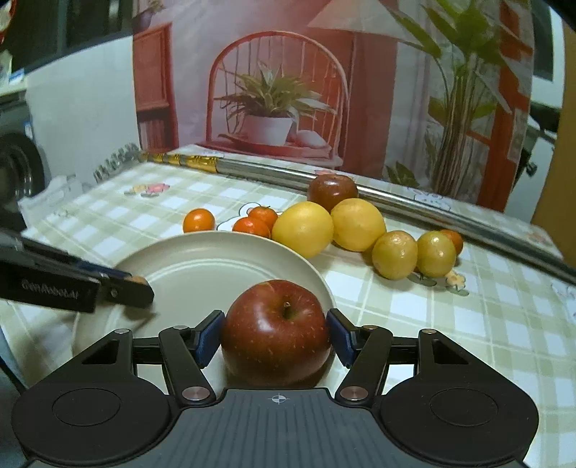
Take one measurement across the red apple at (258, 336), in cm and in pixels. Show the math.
True size ≈ 5.3 cm
Edges: (221, 345), (326, 321)
Size in pixels = √((326 - 221)² + (345 - 321)²) = 108 px
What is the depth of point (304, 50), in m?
0.539
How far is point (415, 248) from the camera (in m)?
0.234
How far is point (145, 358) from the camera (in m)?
0.082
